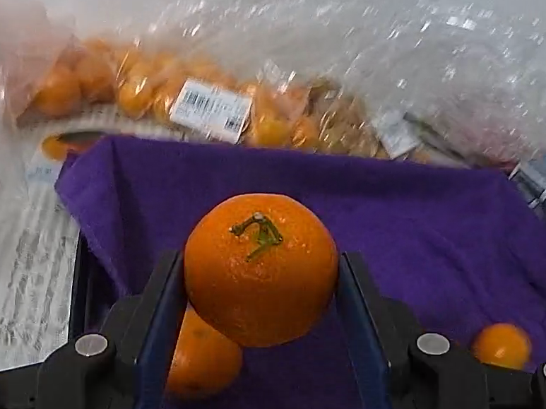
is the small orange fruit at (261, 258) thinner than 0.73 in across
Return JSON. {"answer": false}
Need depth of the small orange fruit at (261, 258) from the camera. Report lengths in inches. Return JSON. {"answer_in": 4.1}
